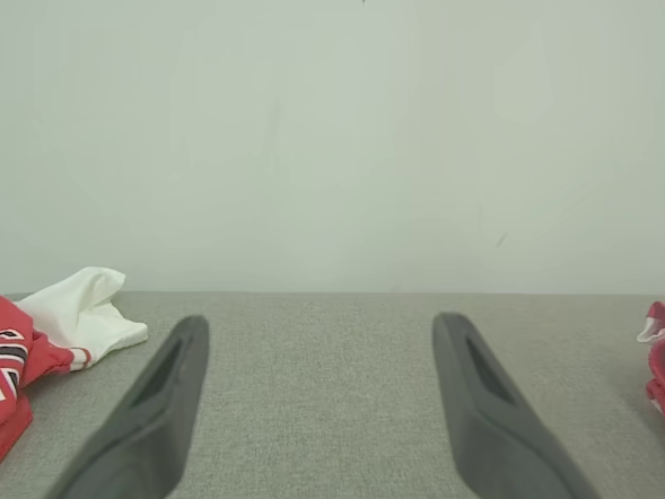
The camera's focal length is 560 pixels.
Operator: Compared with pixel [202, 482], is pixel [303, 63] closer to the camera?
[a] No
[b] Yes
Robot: [a] No
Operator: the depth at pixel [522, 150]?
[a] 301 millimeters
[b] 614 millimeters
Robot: [b] 614 millimeters
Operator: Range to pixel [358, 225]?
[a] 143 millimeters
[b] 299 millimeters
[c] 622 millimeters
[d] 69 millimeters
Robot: [c] 622 millimeters
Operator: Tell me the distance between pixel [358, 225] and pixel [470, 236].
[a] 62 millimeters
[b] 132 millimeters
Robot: [b] 132 millimeters
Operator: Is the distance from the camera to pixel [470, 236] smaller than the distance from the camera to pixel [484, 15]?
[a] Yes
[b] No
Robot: [b] No
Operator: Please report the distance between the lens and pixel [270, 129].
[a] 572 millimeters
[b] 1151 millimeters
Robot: [a] 572 millimeters
